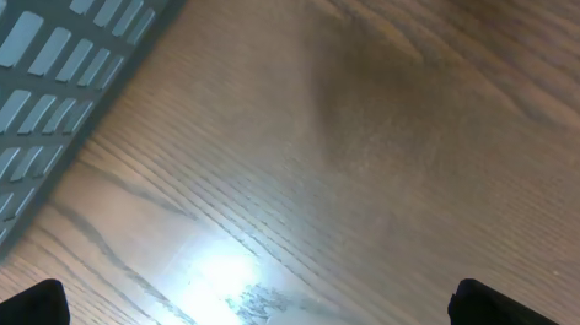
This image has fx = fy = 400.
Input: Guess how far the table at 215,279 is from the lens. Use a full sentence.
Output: The table at 215,279 is at a depth of 29.8cm.
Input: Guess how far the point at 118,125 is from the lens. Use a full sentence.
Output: The point at 118,125 is at a depth of 30.3cm.
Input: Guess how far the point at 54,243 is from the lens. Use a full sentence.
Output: The point at 54,243 is at a depth of 30.6cm.
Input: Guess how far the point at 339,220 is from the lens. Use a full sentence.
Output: The point at 339,220 is at a depth of 29.3cm.
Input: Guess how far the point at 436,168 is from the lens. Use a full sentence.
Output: The point at 436,168 is at a depth of 28.9cm.
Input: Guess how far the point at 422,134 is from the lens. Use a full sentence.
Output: The point at 422,134 is at a depth of 29.0cm.
